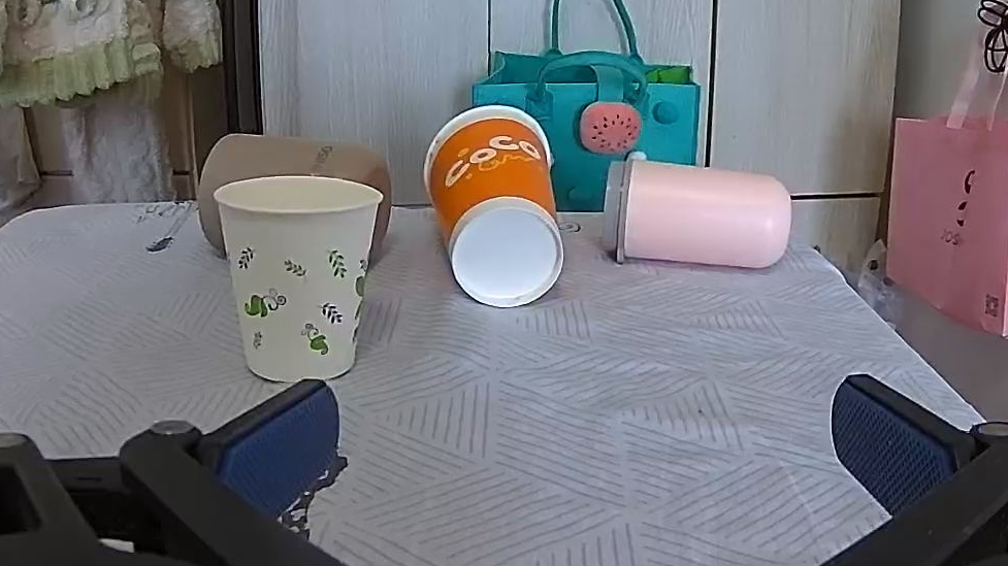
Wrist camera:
In the picture, is the pink bag at (972, 205) further left or further right than the pink cup at (704, 215)?
(A) left
(B) right
B
Okay, so there's the pink cup at (704, 215). Is the teal bag at (585, 123) closer to the camera than that, or farther?
(A) farther
(B) closer
A
The pink bag at (972, 205) is the destination. Which way should the teal bag at (585, 123) be pushed: left or right?
(A) left
(B) right
B
